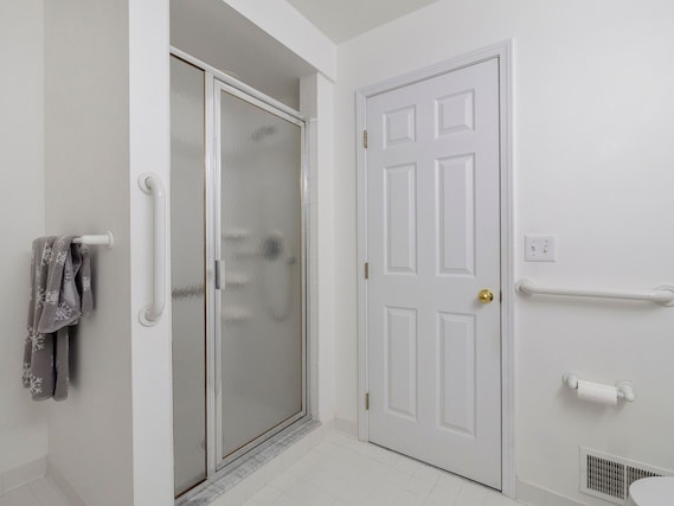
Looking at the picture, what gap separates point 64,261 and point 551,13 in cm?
207

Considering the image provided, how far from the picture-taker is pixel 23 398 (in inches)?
56.7

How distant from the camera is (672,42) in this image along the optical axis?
1.04m

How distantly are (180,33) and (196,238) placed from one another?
1.09 meters

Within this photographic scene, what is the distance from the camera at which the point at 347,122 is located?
1.83 m

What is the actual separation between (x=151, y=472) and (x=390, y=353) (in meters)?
1.11

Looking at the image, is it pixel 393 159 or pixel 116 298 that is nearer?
pixel 116 298

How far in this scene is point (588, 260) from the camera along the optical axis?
118 centimetres

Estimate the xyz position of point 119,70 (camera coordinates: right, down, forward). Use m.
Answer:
(-0.71, -0.59, 1.04)

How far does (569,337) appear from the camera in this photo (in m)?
1.22

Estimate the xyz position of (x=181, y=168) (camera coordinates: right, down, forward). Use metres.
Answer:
(-0.60, -0.33, 1.23)

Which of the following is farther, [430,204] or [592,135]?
[430,204]

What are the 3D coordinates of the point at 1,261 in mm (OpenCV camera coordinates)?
(-1419, 35, 1381)

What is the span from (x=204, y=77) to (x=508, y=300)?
62.8 inches

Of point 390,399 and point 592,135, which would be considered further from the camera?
point 390,399

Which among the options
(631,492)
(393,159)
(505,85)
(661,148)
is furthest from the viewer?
(393,159)

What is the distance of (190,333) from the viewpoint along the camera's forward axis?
1266 millimetres

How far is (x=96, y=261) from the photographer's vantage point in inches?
46.4

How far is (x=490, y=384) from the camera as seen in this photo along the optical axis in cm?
138

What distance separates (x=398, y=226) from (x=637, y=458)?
130 cm

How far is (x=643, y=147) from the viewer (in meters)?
1.08

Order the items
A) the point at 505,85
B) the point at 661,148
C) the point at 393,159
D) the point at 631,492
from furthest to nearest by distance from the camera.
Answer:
the point at 393,159, the point at 505,85, the point at 661,148, the point at 631,492

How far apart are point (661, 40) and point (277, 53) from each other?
1.61 m
